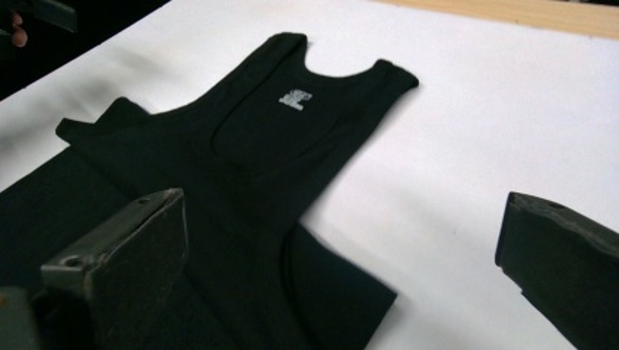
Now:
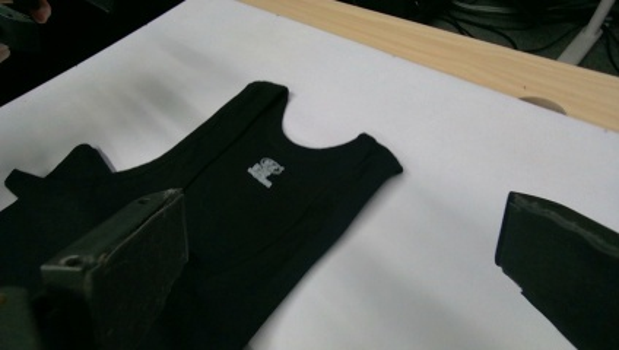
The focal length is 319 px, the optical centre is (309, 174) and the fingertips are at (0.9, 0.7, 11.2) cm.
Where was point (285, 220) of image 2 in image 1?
[319, 131]
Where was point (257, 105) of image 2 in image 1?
[280, 52]
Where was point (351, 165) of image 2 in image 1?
[371, 86]
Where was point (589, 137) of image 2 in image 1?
[575, 44]
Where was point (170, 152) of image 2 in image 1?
[204, 95]
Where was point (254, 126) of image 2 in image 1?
[280, 67]
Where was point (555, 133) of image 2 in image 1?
[545, 43]
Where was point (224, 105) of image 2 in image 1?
[248, 56]
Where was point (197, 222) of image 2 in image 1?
[239, 142]
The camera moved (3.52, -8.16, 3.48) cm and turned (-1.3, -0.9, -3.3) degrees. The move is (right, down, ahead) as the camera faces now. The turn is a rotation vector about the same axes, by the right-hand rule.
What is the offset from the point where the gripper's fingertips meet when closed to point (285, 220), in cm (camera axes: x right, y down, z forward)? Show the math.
Match in image 1: (319, 131)
Lens distortion: small
Without the rotation = (319, 131) rotated by (1.3, 0.9, 3.3) degrees = (327, 124)
Parallax in y = 124 - 220 = -96 px
Pixels from centre = 124 - 174 = -50 px
Depth = (focal length * move down - pixels from centre * move ahead) / parallax = (319 * (-8.16) - (-50) * 3.48) / (-96) = (-2603.04 - (-174)) / (-96) = -2429.04 / (-96) = 25.3 cm
Right of the camera = (x - centre x) * depth / focal length = (285 - 309) * 25.3 / 319 = -1.9 cm
Down from the camera = (y - centre y) * depth / focal length = (220 - 174) * 25.3 / 319 = 3.6 cm
From the fingertips = (right, down, depth) - fingertips = (-1.9, 3.6, 25.3) - (0.9, 0.7, 11.2) = (-2.8, 2.9, 14.1) cm
Between the fingers? no
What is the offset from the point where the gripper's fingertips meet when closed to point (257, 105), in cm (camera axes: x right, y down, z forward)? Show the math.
Match in image 1: (280, 52)
Lens distortion: small
Without the rotation = (280, 52) rotated by (1.3, 0.9, 3.3) degrees = (292, 42)
Parallax in y = 42 - 105 = -63 px
Pixels from centre = 42 - 174 = -132 px
Depth = (focal length * move down - pixels from centre * move ahead) / parallax = (319 * (-8.16) - (-132) * 3.48) / (-63) = (-2603.04 - (-459.36)) / (-63) = -2143.68 / (-63) = 34.0 cm
Right of the camera = (x - centre x) * depth / focal length = (257 - 309) * 34.0 / 319 = -5.5 cm
Down from the camera = (y - centre y) * depth / focal length = (105 - 174) * 34.0 / 319 = -7.4 cm
From the fingertips = (right, down, depth) - fingertips = (-5.5, -7.4, 34.0) - (0.9, 0.7, 11.2) = (-6.4, -8.1, 22.8) cm
Between the fingers? no
